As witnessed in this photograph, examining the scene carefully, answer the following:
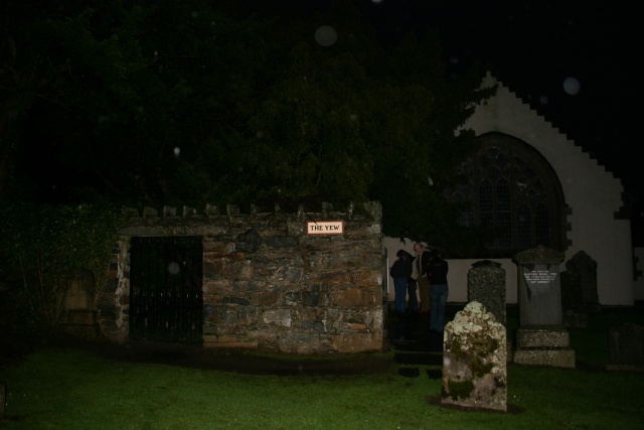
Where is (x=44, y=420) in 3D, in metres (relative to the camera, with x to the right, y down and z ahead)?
(-3.04, 2.25, 6.29)

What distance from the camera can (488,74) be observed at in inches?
923

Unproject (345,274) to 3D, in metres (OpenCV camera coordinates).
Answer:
(0.42, 1.05, 10.18)

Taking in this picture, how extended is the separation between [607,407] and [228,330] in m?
6.23

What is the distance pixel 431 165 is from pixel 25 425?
46.6 feet

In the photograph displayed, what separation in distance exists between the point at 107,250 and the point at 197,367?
3.52m

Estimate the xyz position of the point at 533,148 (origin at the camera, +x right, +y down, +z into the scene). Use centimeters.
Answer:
(852, -267, 2312)

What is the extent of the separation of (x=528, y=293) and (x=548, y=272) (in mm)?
535

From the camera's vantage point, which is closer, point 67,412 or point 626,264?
point 67,412

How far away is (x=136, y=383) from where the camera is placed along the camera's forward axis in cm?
791

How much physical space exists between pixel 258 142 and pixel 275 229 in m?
4.28

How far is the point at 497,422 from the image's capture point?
21.1 ft

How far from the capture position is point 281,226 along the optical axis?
10.4 meters

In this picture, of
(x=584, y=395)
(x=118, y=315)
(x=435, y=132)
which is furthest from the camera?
(x=435, y=132)

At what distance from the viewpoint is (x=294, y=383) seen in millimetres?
8156

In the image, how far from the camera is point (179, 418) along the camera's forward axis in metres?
6.45

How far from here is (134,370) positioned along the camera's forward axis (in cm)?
864

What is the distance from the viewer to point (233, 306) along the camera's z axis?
10.5 m

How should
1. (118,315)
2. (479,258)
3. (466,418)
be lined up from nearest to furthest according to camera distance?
1. (466,418)
2. (118,315)
3. (479,258)

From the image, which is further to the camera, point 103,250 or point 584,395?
point 103,250

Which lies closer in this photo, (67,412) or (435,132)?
(67,412)

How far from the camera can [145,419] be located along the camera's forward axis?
6.38 m

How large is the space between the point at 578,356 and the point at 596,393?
9.78 ft
